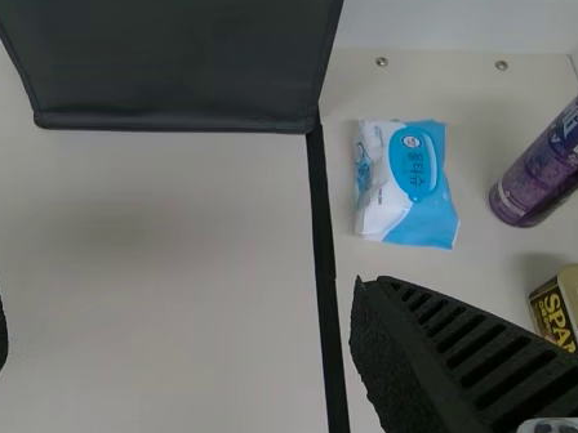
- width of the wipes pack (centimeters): 8.5
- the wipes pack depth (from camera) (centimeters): 44.7
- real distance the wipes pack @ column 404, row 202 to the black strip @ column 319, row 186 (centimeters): 9.4
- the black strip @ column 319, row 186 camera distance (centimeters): 51.3
